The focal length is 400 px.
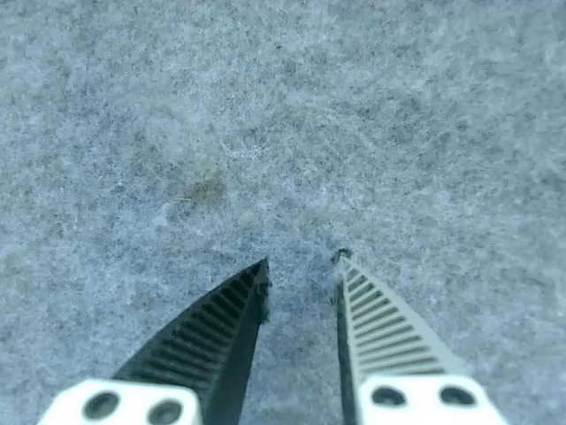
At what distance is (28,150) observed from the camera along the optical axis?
0.157 m

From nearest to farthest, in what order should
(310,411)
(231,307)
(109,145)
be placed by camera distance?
(231,307) < (310,411) < (109,145)

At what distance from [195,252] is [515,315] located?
0.336 feet

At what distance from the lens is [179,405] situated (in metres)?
0.072

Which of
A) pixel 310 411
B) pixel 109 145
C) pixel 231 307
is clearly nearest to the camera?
pixel 231 307

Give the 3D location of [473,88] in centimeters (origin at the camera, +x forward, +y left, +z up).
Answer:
(12.5, -6.0, 3.8)

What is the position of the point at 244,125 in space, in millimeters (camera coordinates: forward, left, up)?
(139, 13, 30)

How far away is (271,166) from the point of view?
0.446ft

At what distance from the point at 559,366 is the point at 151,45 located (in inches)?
6.68

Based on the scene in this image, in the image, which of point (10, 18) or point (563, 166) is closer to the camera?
point (563, 166)

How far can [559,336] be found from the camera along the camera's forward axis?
0.378 feet

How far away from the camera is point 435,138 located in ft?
0.414

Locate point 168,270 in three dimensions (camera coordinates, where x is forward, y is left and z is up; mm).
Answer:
(141, 40, -21)

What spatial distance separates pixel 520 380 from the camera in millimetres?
117

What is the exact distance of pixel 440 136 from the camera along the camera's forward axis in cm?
12.6

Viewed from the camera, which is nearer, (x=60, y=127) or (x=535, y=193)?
(x=535, y=193)

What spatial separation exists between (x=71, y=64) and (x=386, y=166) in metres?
0.126

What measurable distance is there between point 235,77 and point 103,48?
5.5 centimetres

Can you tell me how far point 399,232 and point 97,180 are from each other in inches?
4.31

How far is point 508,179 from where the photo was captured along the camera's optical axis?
12.1 centimetres

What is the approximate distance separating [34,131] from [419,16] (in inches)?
5.80

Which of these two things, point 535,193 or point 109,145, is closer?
point 535,193

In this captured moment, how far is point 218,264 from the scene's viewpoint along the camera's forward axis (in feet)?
0.450
